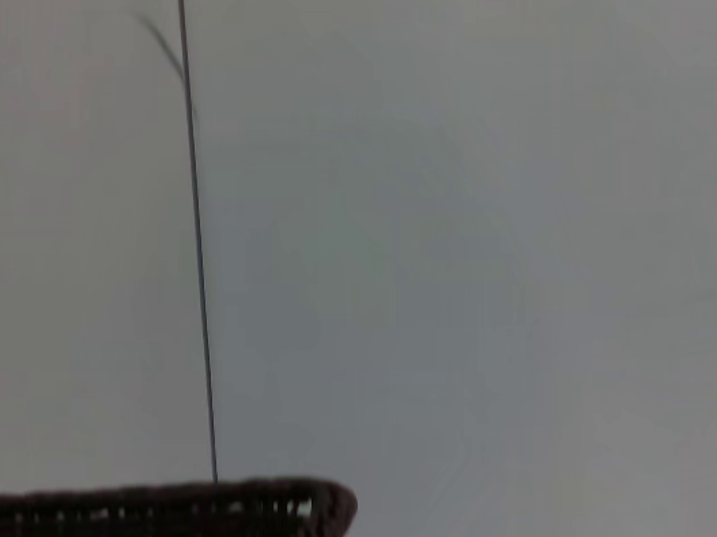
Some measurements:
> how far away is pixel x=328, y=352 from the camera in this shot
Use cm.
56.1 centimetres
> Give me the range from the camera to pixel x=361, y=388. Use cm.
55.9 centimetres
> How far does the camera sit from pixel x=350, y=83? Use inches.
21.5 inches
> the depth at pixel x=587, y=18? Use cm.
51.5 centimetres
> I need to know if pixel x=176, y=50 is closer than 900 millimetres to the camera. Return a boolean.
true
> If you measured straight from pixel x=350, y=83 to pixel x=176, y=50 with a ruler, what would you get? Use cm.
12.4 centimetres
